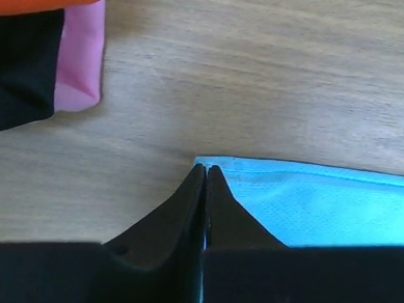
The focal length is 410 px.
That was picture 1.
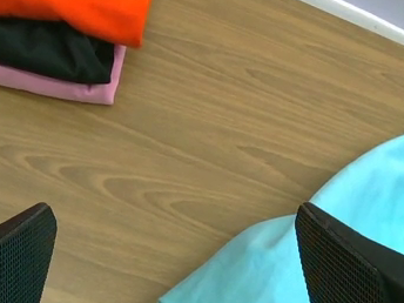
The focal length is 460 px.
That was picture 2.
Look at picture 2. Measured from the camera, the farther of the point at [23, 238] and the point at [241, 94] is the point at [241, 94].
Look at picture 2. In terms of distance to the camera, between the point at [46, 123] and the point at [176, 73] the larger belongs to the point at [176, 73].
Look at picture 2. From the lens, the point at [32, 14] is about 34 centimetres away.
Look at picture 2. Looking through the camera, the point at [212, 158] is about 41 centimetres away.
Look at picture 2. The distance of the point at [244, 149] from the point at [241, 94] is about 6 centimetres.
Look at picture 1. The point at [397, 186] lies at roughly 17 centimetres from the camera.
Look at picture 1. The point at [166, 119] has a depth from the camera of 17 centimetres.
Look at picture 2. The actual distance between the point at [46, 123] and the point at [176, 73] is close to 13 centimetres.
